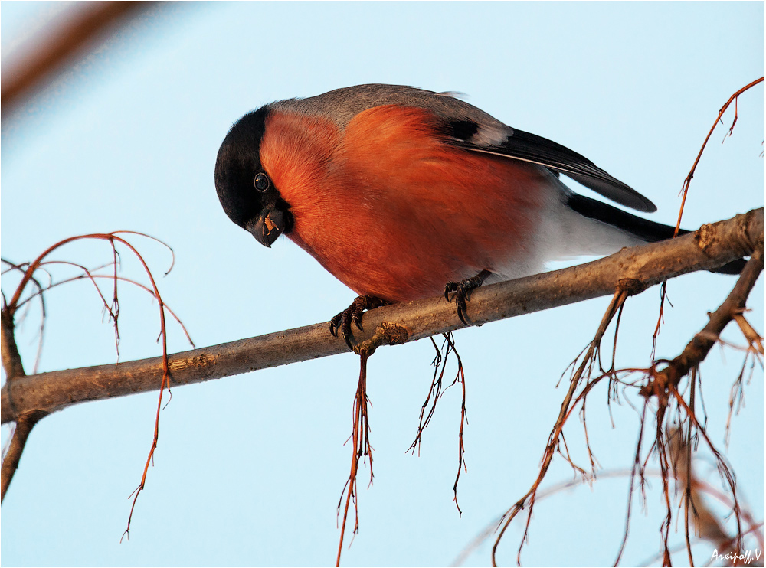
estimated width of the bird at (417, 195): 7.3 cm.
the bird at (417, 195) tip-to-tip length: 14.5 cm.
